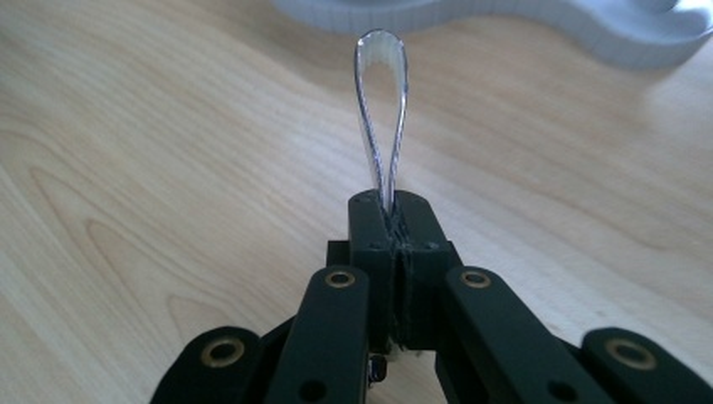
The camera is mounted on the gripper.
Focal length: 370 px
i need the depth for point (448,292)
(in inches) around 2.8 in
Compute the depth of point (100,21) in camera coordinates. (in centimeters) around 21.3 cm
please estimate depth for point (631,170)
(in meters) around 0.145 m
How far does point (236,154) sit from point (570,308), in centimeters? around 15.2 cm
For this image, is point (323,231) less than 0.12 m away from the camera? nope
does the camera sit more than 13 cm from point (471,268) nope
